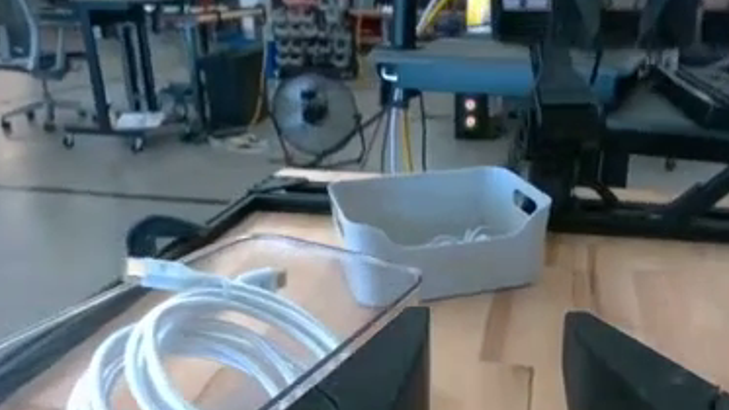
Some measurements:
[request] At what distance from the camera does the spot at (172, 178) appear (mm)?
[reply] Approx. 3822 mm.
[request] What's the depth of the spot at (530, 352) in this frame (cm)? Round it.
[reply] Approx. 48 cm.
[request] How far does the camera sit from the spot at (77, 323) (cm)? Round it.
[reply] Approx. 54 cm.
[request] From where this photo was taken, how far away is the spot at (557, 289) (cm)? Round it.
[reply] Approx. 58 cm.
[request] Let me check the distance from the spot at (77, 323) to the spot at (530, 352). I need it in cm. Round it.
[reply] Approx. 37 cm.
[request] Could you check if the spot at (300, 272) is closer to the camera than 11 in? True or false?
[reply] False.
